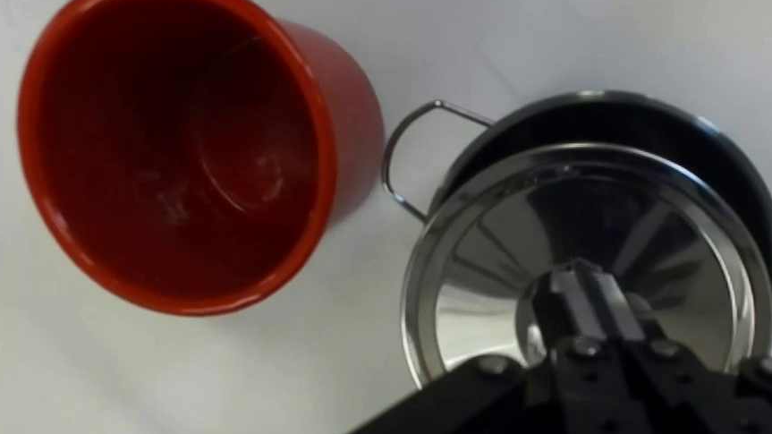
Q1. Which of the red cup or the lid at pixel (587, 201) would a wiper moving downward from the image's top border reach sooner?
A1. The red cup

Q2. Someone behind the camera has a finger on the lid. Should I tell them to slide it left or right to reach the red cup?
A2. Left

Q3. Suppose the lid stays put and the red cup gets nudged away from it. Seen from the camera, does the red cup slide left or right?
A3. Left

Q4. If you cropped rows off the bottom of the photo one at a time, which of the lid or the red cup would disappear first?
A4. The lid

